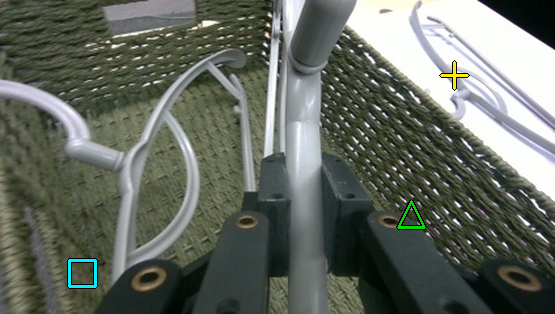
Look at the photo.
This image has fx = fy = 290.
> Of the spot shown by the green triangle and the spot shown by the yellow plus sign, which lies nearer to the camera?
the spot shown by the green triangle
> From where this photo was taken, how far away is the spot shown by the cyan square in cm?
18.3 cm
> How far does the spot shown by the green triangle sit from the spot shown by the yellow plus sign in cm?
29.7 cm
